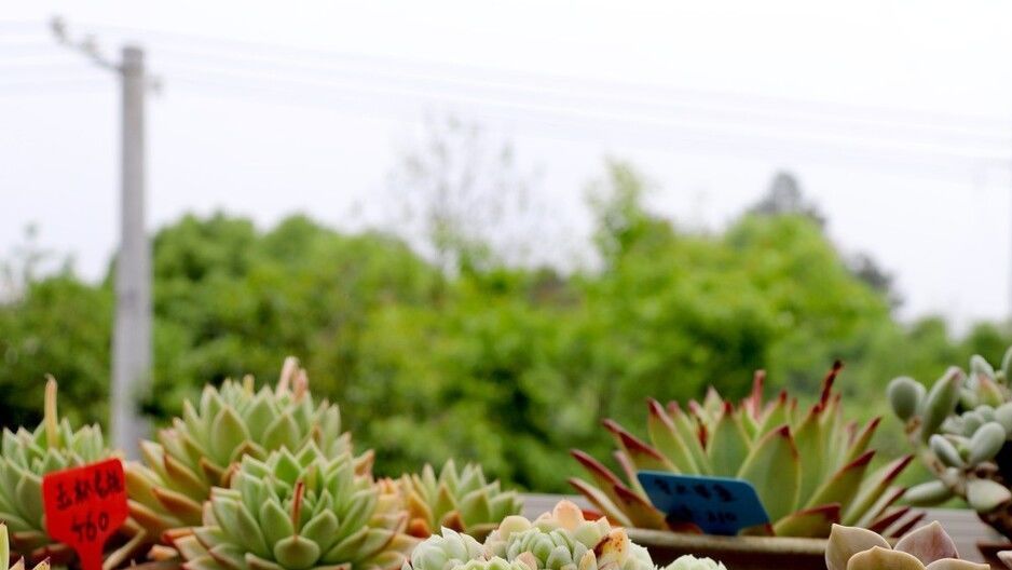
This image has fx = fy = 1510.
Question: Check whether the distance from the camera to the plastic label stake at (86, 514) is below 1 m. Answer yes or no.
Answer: yes

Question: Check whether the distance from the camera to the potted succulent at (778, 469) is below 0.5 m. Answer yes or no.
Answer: no

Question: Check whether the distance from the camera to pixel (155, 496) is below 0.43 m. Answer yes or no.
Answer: no

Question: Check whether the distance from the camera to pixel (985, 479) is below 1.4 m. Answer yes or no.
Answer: yes

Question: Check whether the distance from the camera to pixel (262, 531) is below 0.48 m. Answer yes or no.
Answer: no

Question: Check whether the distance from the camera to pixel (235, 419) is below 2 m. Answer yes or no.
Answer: yes

